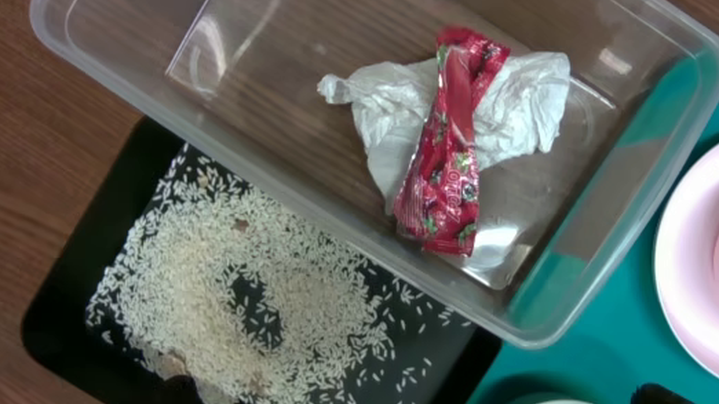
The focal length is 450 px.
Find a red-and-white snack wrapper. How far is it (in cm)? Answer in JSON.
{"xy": [435, 202], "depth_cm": 26.8}
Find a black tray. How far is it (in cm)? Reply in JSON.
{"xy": [65, 346], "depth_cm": 31.3}
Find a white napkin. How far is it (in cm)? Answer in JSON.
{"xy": [390, 90], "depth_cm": 26.1}
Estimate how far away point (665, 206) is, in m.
0.31
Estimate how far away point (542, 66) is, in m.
0.27
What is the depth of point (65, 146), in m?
0.32
